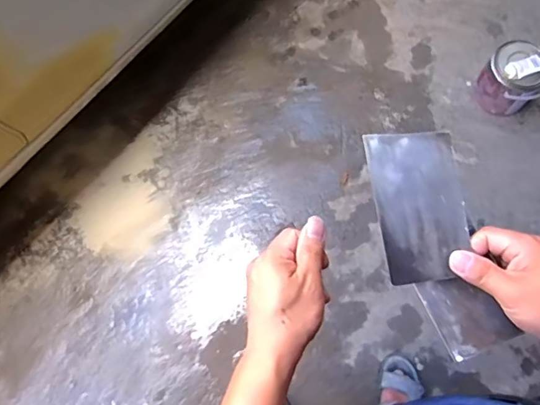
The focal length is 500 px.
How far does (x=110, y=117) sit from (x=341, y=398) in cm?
107.0

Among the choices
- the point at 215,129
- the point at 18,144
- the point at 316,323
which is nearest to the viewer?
the point at 316,323

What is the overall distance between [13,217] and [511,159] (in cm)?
150.4

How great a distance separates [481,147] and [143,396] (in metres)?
1.234

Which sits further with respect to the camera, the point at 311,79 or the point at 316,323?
the point at 311,79

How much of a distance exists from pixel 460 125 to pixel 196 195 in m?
0.849

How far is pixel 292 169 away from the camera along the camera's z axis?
1498 millimetres

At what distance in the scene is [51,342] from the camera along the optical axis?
1369 millimetres

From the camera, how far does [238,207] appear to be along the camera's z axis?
145.7 centimetres

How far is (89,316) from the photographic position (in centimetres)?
139.0

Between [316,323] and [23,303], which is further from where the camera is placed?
[23,303]

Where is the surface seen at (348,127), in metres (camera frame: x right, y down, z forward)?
(0.241, -0.230, 1.532)

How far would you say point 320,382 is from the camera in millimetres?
1328

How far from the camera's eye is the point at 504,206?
142.9 cm

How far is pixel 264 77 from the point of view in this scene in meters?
1.604

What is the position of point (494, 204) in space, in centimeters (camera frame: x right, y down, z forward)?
(64.4, 0.6, 143.3)

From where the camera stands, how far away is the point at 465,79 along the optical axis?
5.330 feet

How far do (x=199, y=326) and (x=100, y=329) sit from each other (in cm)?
28.3

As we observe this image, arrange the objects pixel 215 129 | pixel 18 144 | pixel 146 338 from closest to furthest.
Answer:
pixel 18 144 < pixel 146 338 < pixel 215 129

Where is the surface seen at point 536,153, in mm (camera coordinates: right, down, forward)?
(801, -148, 1498)

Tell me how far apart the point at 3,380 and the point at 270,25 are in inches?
52.12

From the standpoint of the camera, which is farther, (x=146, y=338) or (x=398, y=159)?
(x=146, y=338)

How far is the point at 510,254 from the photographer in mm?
420
